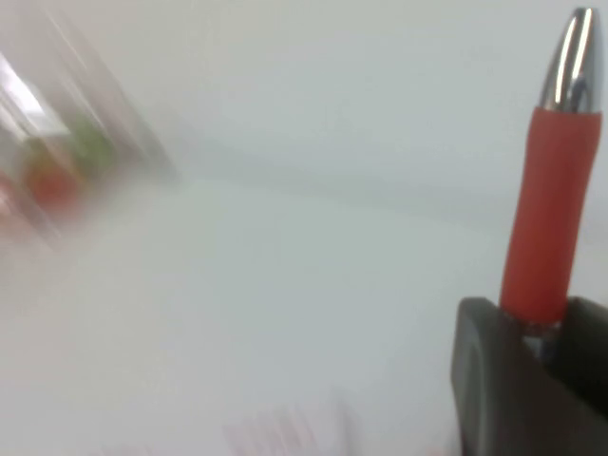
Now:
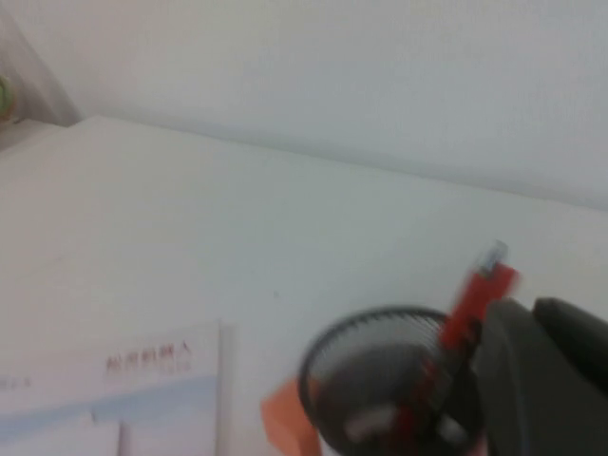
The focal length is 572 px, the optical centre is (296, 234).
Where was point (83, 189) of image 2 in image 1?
[183, 236]
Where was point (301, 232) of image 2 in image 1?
[402, 278]
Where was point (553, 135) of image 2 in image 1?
out of view
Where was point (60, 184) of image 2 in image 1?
[162, 232]
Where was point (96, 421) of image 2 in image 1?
out of view
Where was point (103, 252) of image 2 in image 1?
[206, 298]
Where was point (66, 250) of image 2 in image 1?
[172, 296]
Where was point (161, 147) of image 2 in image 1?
[255, 194]
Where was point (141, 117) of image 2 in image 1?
[234, 165]
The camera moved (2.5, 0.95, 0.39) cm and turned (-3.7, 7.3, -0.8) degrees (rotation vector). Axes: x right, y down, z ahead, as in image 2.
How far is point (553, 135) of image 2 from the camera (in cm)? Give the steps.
In image 1: out of view, so can't triangulate
Depth ≈ 49.7 cm
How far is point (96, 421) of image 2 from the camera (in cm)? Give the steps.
In image 1: out of view, so can't triangulate
Depth ≈ 39.8 cm
